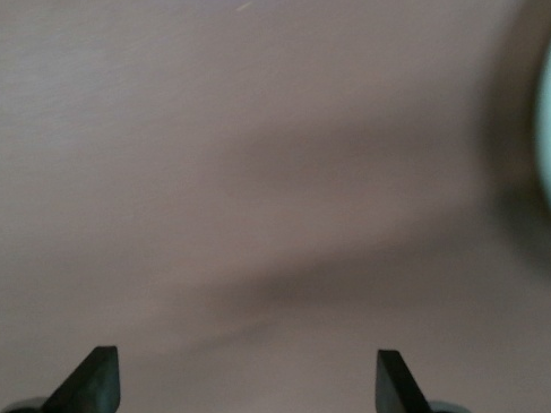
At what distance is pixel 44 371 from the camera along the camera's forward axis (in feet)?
0.780

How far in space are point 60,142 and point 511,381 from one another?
269mm

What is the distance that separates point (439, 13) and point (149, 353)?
0.223 m

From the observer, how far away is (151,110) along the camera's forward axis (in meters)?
0.206

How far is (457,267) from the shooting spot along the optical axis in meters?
0.225

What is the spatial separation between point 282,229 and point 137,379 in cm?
11.6

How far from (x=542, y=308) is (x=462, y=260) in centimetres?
5.3

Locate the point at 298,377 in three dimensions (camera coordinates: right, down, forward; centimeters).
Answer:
(1.2, 9.3, 23.9)

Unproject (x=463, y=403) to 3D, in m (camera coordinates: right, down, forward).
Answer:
(0.105, 0.110, 0.244)

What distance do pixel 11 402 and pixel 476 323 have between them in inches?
10.12

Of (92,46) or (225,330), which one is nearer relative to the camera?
(92,46)

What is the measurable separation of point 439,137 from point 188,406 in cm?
19.5

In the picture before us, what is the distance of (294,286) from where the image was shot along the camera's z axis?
0.227 metres

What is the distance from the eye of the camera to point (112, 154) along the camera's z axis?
0.211 m

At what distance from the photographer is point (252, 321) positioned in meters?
0.231

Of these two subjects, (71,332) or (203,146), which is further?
(71,332)

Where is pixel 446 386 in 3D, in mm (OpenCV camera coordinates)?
(95, 100, 241)

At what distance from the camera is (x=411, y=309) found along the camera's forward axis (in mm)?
230

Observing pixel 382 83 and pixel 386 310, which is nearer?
pixel 382 83

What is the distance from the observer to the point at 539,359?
0.779ft

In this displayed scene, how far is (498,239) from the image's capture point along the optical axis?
22.1cm
